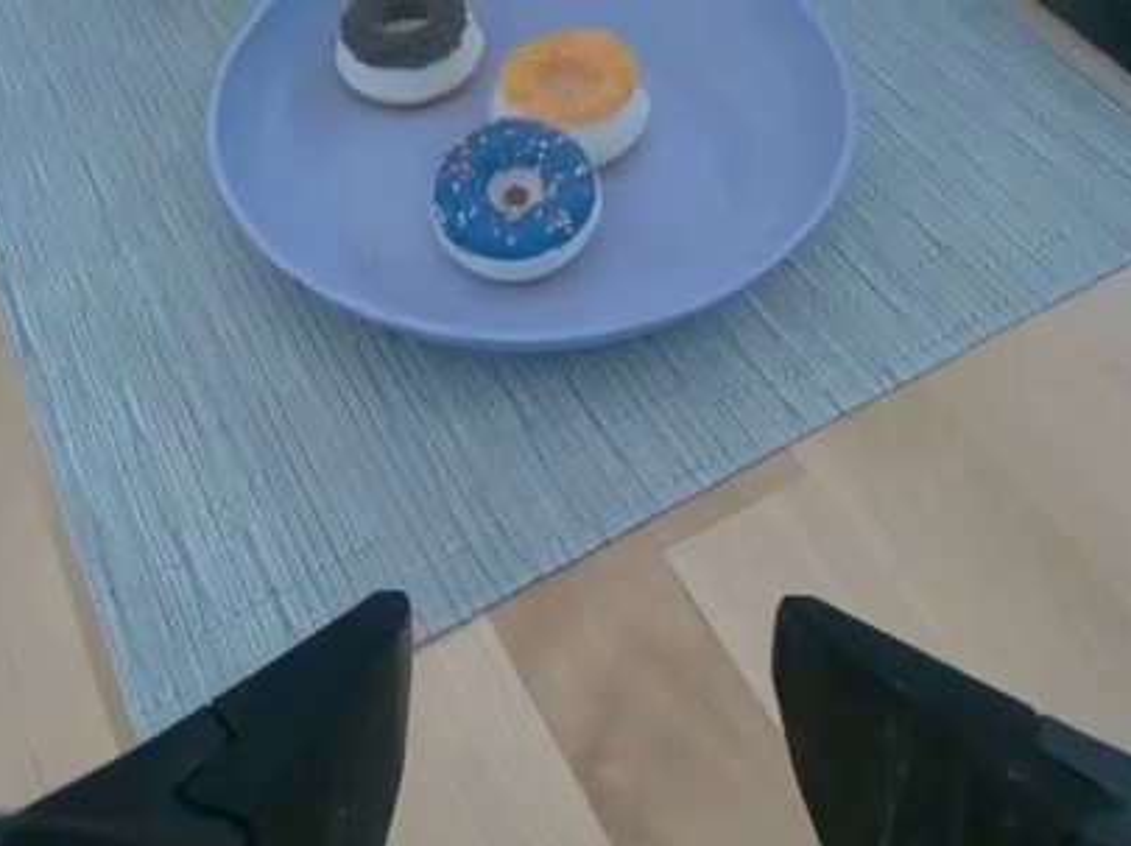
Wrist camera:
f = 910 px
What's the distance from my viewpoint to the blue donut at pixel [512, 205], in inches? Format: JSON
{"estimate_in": 10.3}
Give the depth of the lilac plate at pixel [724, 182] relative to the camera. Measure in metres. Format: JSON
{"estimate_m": 0.288}
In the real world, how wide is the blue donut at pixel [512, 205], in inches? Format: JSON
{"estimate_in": 1.9}
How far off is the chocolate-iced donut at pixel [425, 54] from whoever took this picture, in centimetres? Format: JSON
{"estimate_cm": 29.8}
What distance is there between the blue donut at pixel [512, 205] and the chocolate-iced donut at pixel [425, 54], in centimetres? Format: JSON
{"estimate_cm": 7.7}
